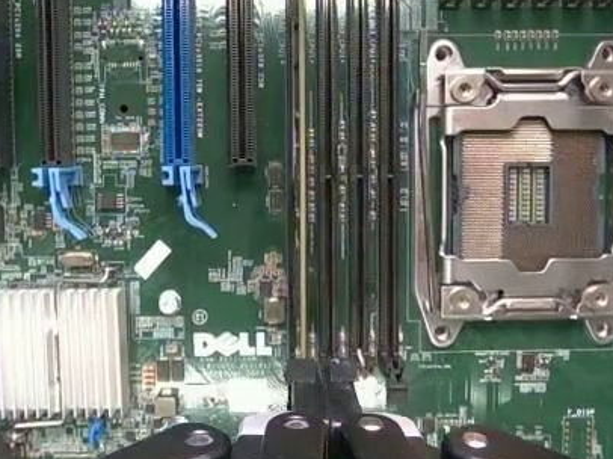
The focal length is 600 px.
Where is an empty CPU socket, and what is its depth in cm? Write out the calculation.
Location: (530, 192)
Opposite edges: (526, 68), (526, 319)
Apparent size = 319 - 68 = 251 px
Physical size ~ 8.3 cm
Depth = focal length * physical size / apparent size = 600 * 8.3 / 251 = 19.8 cm
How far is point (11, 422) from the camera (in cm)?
20.4
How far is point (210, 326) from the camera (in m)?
0.202
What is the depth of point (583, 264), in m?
0.197
